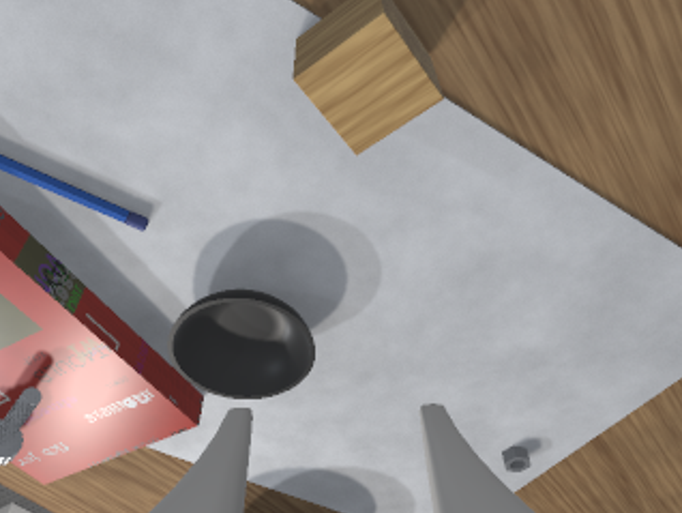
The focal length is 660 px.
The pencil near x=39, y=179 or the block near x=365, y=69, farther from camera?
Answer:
the pencil
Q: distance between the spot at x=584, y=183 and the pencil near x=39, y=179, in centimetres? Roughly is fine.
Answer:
29 centimetres
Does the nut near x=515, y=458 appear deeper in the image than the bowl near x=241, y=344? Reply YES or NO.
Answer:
YES
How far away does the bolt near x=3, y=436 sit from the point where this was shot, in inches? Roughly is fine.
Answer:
17 inches
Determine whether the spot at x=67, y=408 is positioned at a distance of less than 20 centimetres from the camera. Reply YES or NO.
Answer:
NO
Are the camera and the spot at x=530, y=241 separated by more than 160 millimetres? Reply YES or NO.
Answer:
YES
